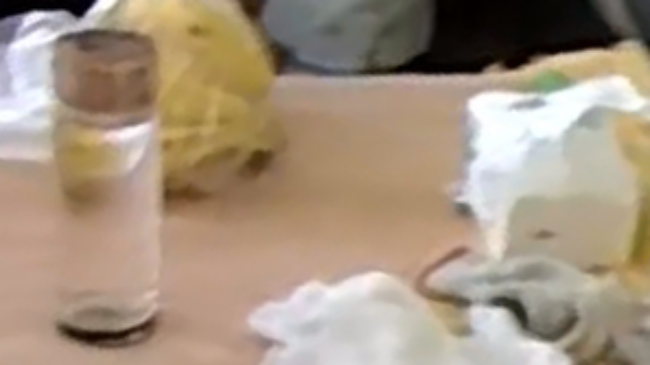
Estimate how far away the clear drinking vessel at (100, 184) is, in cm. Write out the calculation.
Edges: (104, 27), (113, 343)
Real span ≈ 19.4 cm
Span in the image = sqrt((113 - 104)^2 + (343 - 27)^2) = 316 px
Focal length ≈ 1740 px
Depth = focal length * real span / span in the image = 1740 * 19.4 / 316 = 106.8 cm
